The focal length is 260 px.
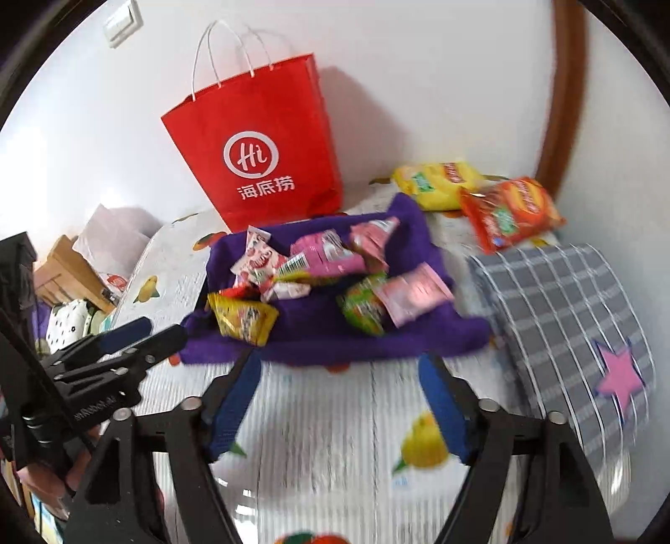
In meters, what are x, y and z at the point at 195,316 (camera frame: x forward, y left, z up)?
(0.311, 0.197, -0.042)

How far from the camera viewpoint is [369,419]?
9.48 inches

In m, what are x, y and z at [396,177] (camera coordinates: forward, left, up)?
(0.428, -0.100, 0.193)

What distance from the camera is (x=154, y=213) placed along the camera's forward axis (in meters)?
0.535

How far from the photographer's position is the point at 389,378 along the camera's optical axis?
0.264 meters

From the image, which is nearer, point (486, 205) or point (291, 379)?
point (291, 379)

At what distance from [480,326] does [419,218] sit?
0.175 m

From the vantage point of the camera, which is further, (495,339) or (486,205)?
(486,205)

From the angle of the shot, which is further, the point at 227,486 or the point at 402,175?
the point at 402,175

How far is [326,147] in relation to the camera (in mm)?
332

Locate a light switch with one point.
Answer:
(122,23)

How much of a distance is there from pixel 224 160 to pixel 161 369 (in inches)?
13.11

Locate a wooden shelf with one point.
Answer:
(63,272)

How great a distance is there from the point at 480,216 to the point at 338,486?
39.2 cm

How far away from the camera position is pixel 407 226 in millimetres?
369

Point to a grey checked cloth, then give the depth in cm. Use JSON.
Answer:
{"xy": [561, 301], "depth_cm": 24.5}

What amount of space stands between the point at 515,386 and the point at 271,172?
0.428m

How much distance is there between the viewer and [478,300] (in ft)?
0.977

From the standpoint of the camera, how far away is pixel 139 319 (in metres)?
0.177

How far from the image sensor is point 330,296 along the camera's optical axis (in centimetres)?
33.6
